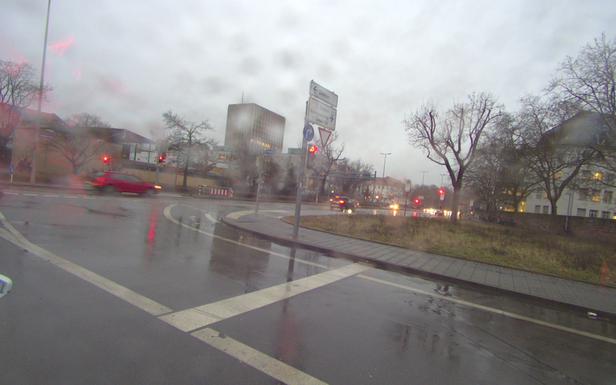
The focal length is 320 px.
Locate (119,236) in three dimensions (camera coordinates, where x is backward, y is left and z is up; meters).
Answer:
(-7.87, 4.73, -0.85)

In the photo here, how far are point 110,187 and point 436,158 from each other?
2329 centimetres

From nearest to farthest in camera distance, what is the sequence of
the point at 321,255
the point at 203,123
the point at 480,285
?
the point at 480,285 → the point at 321,255 → the point at 203,123

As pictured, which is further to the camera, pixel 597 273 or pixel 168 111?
pixel 168 111

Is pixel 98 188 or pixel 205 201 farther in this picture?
pixel 205 201

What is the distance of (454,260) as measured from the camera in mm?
9964

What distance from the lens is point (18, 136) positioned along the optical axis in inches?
403

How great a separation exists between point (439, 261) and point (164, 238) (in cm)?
773

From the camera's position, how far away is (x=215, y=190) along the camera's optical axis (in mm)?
30542

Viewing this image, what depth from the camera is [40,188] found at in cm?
1064

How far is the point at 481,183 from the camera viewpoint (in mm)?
52421

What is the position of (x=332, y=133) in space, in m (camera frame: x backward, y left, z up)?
(-11.76, -0.86, 2.43)

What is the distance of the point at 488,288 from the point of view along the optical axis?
7240 mm

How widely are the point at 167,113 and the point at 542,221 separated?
54999mm

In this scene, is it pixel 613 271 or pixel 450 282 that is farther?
pixel 613 271

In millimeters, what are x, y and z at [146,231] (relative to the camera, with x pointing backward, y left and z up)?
(-9319, 4803, -851)

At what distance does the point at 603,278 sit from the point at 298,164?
961 cm

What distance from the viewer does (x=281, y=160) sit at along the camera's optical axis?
11.2m

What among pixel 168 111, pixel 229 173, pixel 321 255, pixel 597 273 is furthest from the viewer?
pixel 229 173

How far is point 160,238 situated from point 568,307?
374 inches

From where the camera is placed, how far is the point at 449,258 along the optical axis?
1017 cm

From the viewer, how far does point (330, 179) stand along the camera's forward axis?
73.6 m

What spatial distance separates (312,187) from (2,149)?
58.9 m
